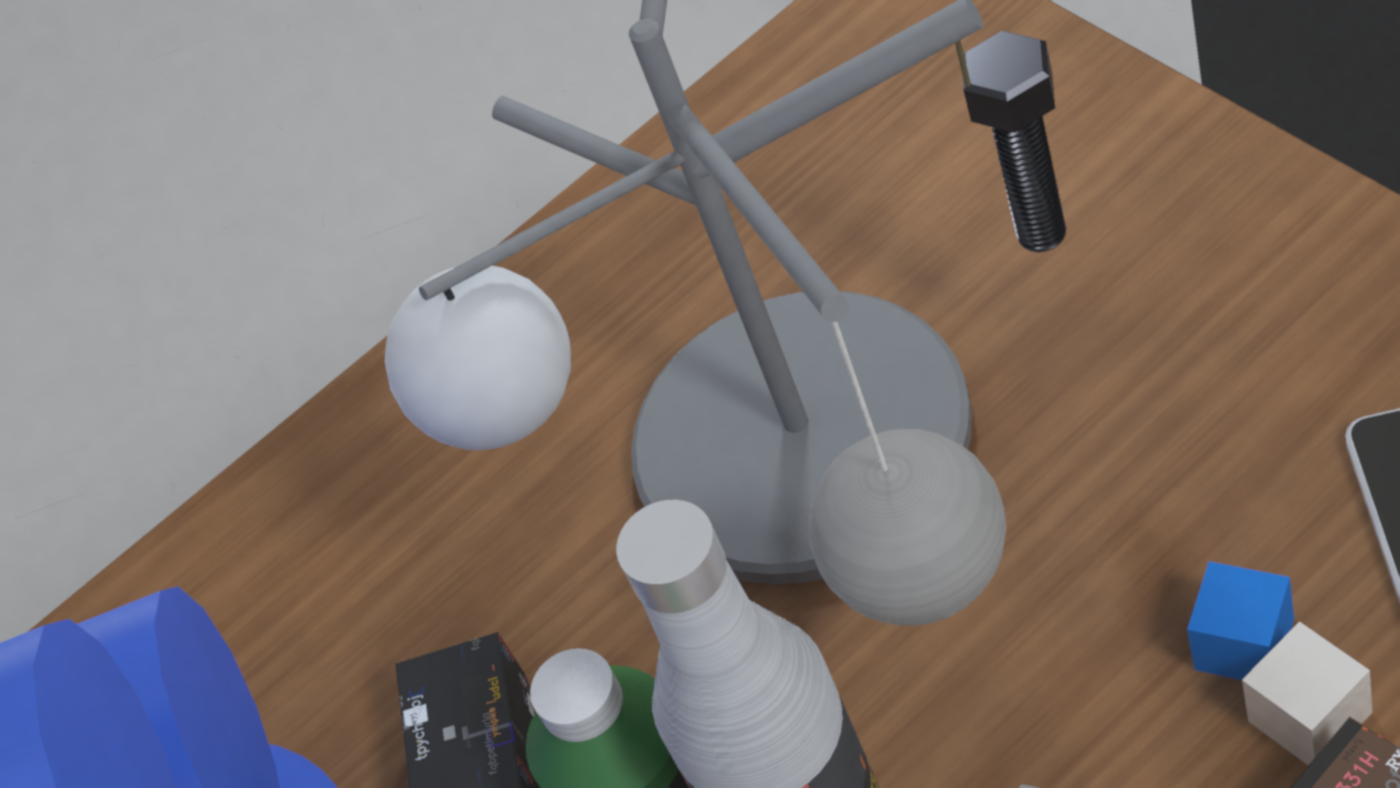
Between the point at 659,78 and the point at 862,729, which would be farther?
the point at 862,729

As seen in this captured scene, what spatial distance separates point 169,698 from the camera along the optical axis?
767mm

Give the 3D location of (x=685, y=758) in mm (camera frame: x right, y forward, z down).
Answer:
(-5, 748, 119)

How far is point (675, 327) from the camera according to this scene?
1.05 m

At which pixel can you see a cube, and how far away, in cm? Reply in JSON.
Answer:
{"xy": [1306, 692], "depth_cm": 82.4}

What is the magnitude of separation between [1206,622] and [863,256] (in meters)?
0.27

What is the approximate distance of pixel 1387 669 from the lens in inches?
33.67

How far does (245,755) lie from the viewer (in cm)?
82.9

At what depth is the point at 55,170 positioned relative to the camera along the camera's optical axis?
7.180 feet

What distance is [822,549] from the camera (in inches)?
30.10

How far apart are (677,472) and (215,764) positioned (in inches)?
10.37

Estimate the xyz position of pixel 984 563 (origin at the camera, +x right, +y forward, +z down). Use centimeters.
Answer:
(9.4, 75.8, 5.6)

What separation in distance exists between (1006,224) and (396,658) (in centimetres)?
33.2

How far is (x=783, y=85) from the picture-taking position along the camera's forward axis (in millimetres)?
1120

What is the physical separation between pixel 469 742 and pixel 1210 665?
28.6 centimetres

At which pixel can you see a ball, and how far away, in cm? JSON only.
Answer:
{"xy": [907, 527], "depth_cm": 74.5}

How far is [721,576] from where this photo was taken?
694 mm

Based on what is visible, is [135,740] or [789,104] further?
[789,104]

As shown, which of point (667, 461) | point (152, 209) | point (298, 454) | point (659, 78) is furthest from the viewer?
point (152, 209)
